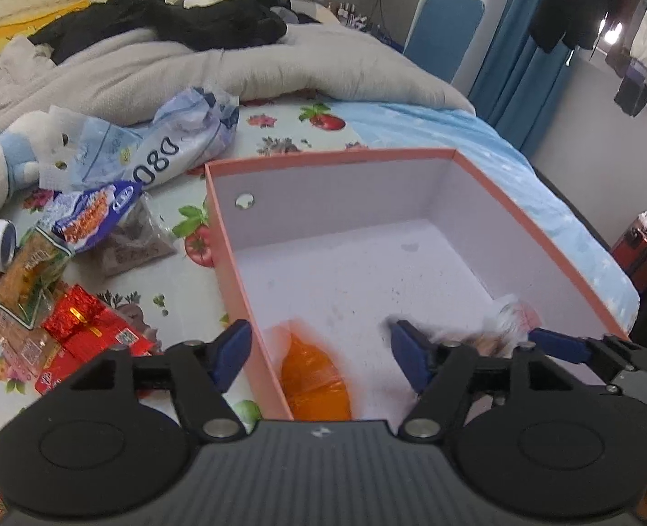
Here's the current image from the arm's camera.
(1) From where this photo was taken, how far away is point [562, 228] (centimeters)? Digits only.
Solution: 54.6
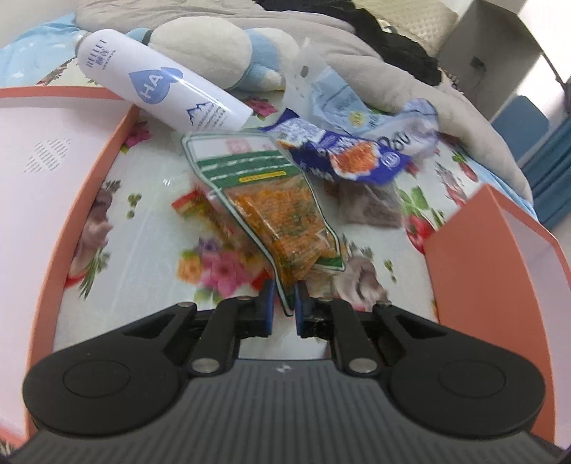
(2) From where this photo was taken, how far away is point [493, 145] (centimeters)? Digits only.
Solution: 57.0
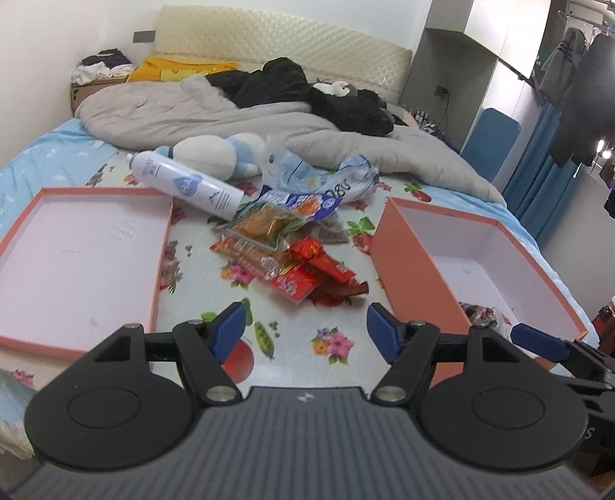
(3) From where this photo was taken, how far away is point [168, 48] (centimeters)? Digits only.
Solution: 142.2
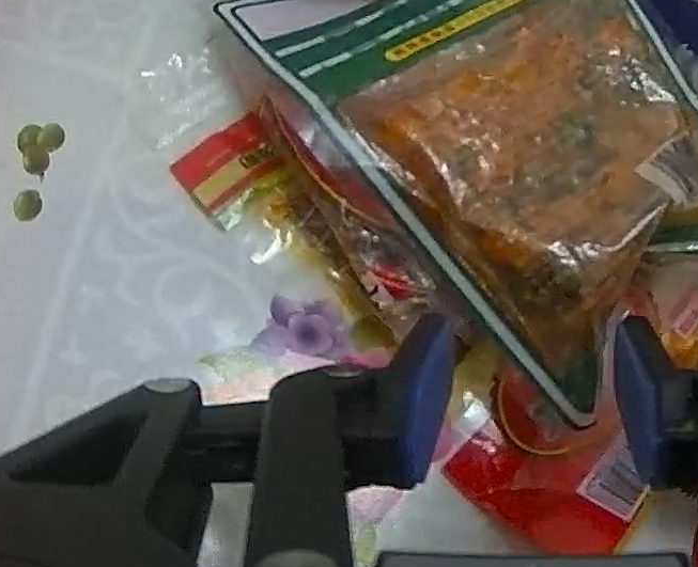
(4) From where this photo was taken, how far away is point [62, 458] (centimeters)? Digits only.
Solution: 8.8
